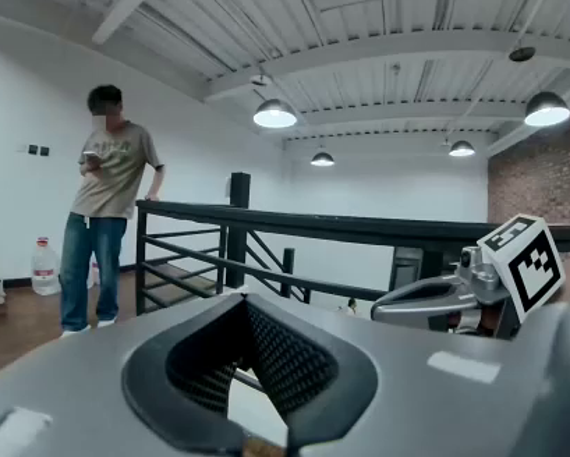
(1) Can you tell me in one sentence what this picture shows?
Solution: A person in a T-shirt and jeans leans on a black railing on an upper level of a white-walled room, seen past the gripper in the foreground.
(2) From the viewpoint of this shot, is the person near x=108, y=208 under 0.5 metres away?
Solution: No.
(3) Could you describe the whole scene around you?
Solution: I'm on an upper level with a brown floor, white walls and a white beamed ceiling with dome lamps hanging from it. A person stands on the left by a black railing, looking down toward something held in one hand, with a large clear water jug nearby. On the right are a cube with a black-and-white marker pattern and a brick wall behind it.
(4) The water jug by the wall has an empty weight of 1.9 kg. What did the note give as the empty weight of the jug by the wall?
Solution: 1.9 kg
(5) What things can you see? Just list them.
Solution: Person, black railing, hanging lamps, water jug, marker cube, brick wall, gripper
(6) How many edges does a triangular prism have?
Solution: Nine
